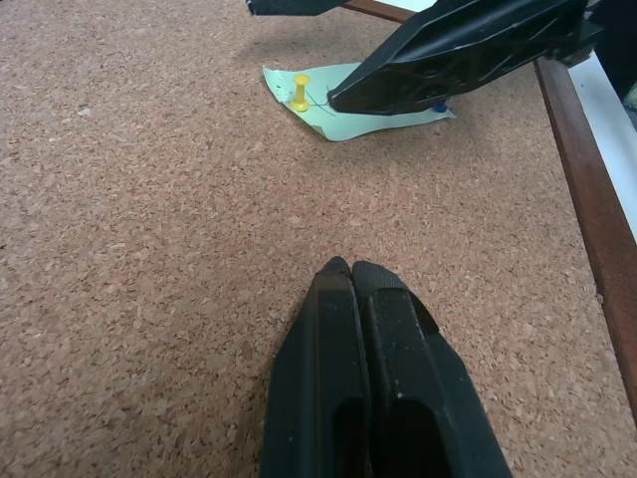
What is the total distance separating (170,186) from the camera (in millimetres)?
118

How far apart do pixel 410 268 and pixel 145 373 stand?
2.89 inches

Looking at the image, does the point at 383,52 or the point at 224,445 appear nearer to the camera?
the point at 224,445

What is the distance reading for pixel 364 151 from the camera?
5.71 inches

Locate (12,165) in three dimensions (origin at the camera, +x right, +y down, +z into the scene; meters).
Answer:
(-0.090, -0.022, 0.113)

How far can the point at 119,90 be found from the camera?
145 mm

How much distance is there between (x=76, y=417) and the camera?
0.249 feet

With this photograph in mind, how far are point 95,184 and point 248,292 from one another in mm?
58

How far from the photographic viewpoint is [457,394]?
0.061 meters

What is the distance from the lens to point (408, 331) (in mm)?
69

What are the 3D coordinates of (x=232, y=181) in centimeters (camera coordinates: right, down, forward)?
(-2.7, -1.9, 12.4)

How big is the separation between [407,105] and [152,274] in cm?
10.1

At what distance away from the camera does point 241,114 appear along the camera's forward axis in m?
0.147

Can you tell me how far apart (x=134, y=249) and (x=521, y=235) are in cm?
12.0

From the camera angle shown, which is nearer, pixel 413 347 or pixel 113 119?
pixel 413 347

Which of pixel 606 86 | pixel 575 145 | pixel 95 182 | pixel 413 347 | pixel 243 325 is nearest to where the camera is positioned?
pixel 413 347

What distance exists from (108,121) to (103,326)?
7.8cm

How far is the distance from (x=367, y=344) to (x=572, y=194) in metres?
0.128

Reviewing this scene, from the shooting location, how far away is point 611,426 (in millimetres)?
93

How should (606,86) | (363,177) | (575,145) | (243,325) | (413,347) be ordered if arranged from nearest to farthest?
(413,347)
(243,325)
(363,177)
(575,145)
(606,86)

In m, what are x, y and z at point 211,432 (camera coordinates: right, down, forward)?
(-0.021, 0.038, 0.078)

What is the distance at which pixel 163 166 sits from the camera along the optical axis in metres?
0.123

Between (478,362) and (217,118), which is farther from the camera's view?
(217,118)
